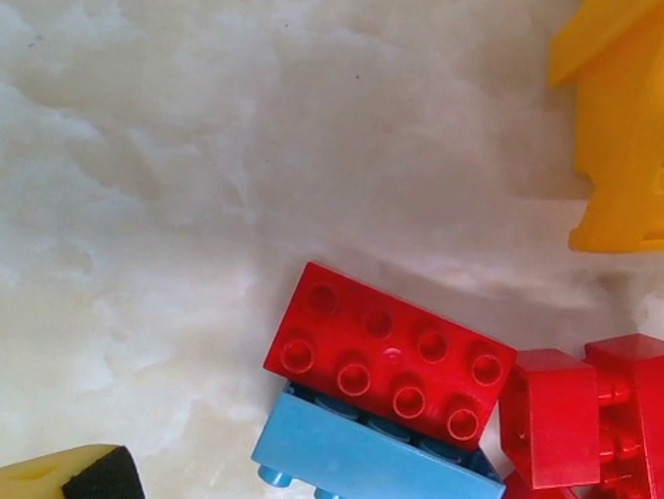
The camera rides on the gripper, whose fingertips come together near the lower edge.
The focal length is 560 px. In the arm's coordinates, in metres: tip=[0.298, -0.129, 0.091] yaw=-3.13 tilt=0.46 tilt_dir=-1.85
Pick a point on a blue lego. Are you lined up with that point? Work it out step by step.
Blue lego: at (431, 485)
Going straight down, the gripper lands at: (379, 394)
Offset right in the image ≈ 0.012 m
Offset up in the image ≈ -0.021 m
Image right, in the arm's axes = (cos(yaw), sin(yaw)) = (cos(-3.13), sin(-3.13)) = (-1.000, -0.012)
Image up, in the arm's axes = (-sin(yaw), cos(yaw)) = (0.012, -1.000)
Move = offset right × image right + offset up × image up = 0.012 × (-1.000, -0.012) + (-0.021) × (0.012, -1.000) = (-0.012, 0.021) m
Goal = tip + move = (0.298, -0.129) + (-0.012, 0.021) = (0.286, -0.108) m
Length of the move = √((-0.012)² + 0.021²) = 0.024 m
Lined up (within 0.02 m)? 0.024 ≥ 0.02, so no
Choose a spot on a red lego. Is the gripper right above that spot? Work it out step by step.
Red lego: at (351, 342)
Going straight down, the gripper lands at: (379, 394)
Offset right in the image ≈ -0.008 m
Offset up in the image ≈ 0.014 m
Image right, in the arm's axes = (cos(yaw), sin(yaw)) = (cos(-3.13), sin(-3.13)) = (-1.000, -0.012)
Image up, in the arm's axes = (-sin(yaw), cos(yaw)) = (0.012, -1.000)
Move = offset right × image right + offset up × image up = -0.008 × (-1.000, -0.012) + 0.014 × (0.012, -1.000) = (0.008, -0.014) m
Goal = tip + move = (0.298, -0.129) + (0.008, -0.014) = (0.306, -0.143) m
Length of the move = √(0.008² + (-0.014)²) = 0.016 m
Lined up (within 0.02 m)? 0.016 < 0.02, so yes
